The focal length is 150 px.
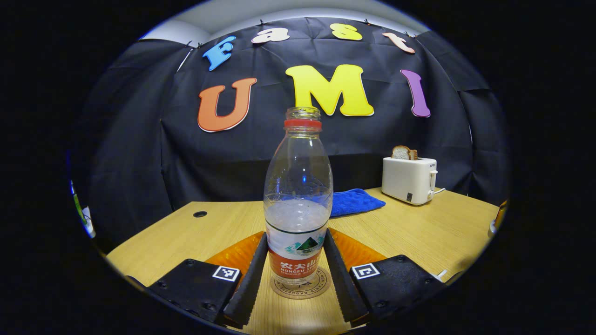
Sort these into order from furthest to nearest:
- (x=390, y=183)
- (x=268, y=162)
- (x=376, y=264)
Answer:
1. (x=268, y=162)
2. (x=390, y=183)
3. (x=376, y=264)

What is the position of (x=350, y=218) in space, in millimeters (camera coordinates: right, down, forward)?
(135, 139, 347)

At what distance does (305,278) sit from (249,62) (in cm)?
88.4

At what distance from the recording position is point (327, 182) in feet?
0.354

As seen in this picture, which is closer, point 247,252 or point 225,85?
point 247,252

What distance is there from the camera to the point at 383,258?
2.92 inches

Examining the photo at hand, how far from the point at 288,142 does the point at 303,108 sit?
3.2 centimetres

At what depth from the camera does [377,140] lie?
532mm

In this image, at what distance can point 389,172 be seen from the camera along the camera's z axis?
442 millimetres

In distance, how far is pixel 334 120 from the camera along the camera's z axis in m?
0.529

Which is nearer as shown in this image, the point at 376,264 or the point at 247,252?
the point at 376,264

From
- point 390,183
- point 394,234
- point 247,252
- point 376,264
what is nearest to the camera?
point 376,264

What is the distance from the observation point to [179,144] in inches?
20.57

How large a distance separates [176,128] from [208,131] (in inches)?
8.17

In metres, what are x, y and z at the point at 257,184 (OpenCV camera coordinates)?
(-0.157, 0.061, 0.564)

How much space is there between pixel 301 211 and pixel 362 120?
562mm

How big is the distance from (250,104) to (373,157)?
1.815 feet

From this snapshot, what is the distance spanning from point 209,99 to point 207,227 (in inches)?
23.98

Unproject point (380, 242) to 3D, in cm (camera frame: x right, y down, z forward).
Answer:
(16.0, 15.8, 22.5)

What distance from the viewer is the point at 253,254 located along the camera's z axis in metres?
0.093

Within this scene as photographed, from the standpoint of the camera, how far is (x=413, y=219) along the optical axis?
0.272 meters

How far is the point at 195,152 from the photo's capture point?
20.92 inches

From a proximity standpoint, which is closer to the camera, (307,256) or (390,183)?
(307,256)
